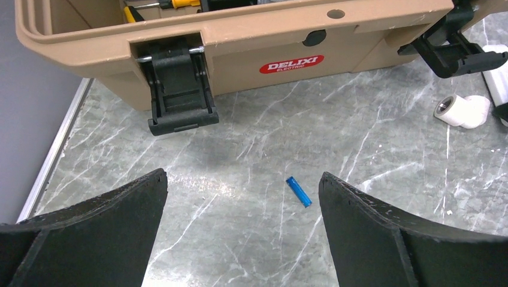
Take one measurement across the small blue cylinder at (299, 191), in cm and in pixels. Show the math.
Physical size ≈ 4.3 cm
Opposite edges: (289, 178), (309, 205)
Size in pixels = sqrt((309 - 289)^2 + (205 - 178)^2) = 34 px
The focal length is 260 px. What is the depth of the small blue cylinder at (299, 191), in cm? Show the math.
Distance from the camera = focal length * physical size / size in pixels = 260 * 4.3 / 34 = 32.9 cm
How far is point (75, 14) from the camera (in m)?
0.220
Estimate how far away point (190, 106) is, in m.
0.212
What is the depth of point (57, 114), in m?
0.349
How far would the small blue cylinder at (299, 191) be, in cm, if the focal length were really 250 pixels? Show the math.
Distance from the camera = focal length * physical size / size in pixels = 250 * 4.3 / 34 = 31.6 cm
